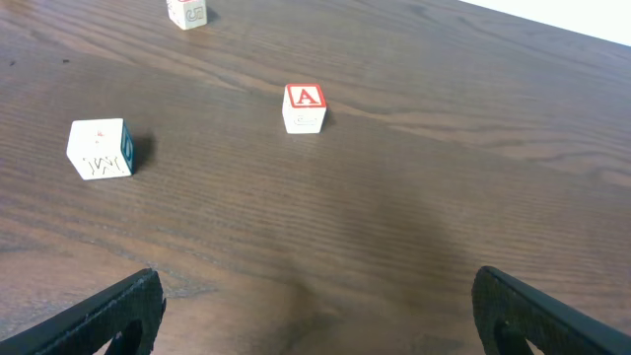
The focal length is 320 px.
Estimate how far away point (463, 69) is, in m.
0.391
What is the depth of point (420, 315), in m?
0.206
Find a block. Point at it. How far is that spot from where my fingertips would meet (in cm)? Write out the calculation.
Where the fingertips would meet: pixel (311, 293), depth: about 9.5 cm
Block: pixel (100, 151), depth: about 20.2 cm
Ahead = object depth - fingertip depth = 20.2 - 9.5 = 10.7 cm
Right of the fingertips: about -13.5 cm
Down from the fingertips: about -5.1 cm
Distance = sqrt(ahead^2 + right^2 + down^2) = sqrt(10.7^2 + (-13.5)^2 + (-5.1)^2) = 18.0 cm
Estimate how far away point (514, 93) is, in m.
0.382
